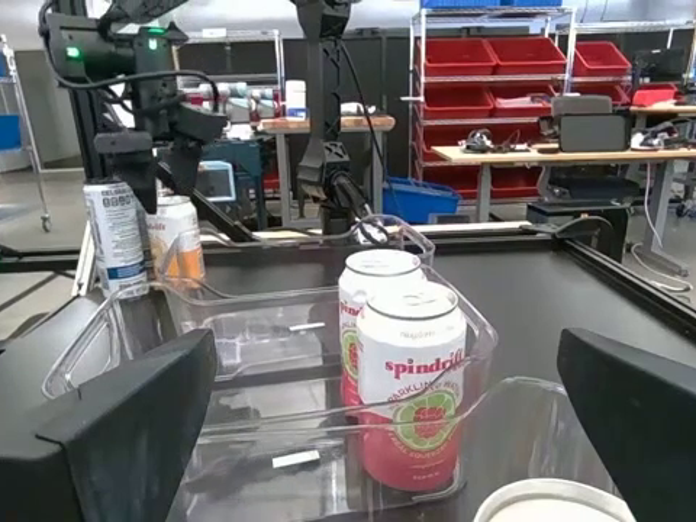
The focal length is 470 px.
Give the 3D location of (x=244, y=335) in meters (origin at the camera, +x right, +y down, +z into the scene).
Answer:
(-0.106, 0.077, 0.479)

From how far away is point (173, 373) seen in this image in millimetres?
85

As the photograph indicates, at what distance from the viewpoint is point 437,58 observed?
2859mm

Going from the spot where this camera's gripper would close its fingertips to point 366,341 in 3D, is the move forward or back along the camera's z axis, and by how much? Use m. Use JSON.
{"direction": "forward", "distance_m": 0.168}

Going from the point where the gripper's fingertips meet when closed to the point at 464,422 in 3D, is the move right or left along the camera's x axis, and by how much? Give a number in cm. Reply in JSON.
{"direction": "right", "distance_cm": 6.4}

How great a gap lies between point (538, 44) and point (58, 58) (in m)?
3.03

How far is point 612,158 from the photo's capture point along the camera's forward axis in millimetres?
2007

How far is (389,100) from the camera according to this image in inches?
115.13

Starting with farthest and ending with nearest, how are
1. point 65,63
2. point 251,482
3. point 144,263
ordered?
point 144,263, point 65,63, point 251,482

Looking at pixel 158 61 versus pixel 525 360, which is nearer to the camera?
pixel 525 360

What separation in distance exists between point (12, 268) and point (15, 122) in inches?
125.82

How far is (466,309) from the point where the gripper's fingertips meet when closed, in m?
0.20

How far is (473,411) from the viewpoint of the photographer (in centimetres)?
28.9

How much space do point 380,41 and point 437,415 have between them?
292.6cm

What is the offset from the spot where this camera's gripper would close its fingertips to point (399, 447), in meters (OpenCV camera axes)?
(0.022, 0.094, 0.175)

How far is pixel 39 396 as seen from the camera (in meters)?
0.41

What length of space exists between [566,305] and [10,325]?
8.086 ft

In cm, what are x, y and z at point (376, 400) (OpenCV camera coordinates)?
(1.7, 8.4, 28.2)

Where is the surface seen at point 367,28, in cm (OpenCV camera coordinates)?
(12.1, -144.2, 290.2)

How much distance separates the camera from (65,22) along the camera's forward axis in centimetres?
48.6

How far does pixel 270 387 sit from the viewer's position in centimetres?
41.5

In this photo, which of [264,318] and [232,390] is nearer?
[232,390]

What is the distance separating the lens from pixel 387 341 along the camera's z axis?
10.44 inches

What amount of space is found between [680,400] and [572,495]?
0.278 ft

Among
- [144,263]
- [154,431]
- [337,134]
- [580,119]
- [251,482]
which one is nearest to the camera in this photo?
[154,431]

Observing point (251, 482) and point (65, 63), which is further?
point (65, 63)

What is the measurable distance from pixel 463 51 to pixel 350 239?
2542 millimetres
